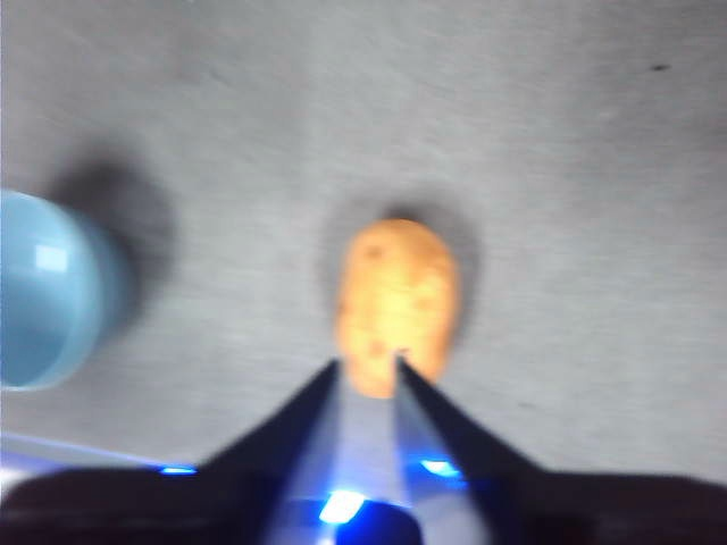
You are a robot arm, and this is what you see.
A grasp on the potato requires a jaw opening of about 62 mm.
Along its longest axis, the potato measures 93 mm.
The distance between the camera and the blue bowl comes out to 352 mm.
